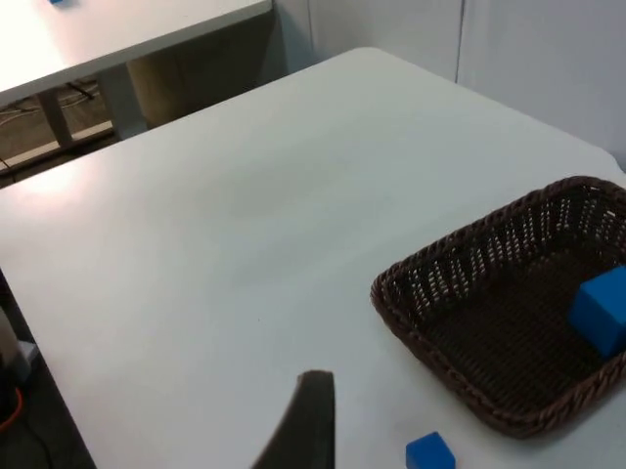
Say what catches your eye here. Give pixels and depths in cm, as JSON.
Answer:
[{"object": "basket", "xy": [393, 292], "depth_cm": 53.7}, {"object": "cube", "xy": [601, 308], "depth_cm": 50.3}]

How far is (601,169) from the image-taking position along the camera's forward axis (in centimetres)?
74.7

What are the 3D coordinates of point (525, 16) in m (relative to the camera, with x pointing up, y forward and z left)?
(0.306, 0.780, -0.277)

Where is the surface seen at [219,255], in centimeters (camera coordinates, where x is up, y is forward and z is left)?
(-0.5, 68.0, 10.5)

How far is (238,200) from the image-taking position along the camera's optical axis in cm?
75.3

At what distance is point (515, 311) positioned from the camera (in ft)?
1.88

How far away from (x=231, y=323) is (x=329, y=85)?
510 mm

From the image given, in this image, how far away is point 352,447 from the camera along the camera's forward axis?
0.49 m

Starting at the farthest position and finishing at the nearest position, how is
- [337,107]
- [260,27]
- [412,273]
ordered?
1. [260,27]
2. [337,107]
3. [412,273]

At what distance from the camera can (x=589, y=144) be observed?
0.79 m

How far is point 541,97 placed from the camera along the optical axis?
32.17 inches

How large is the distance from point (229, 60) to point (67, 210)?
82.7 centimetres

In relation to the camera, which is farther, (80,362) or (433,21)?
(433,21)

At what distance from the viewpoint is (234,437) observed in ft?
1.66

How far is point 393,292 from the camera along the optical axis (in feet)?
1.76

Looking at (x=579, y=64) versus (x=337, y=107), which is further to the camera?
(x=337, y=107)

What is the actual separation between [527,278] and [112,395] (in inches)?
16.32

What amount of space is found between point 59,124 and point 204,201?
1.83 m
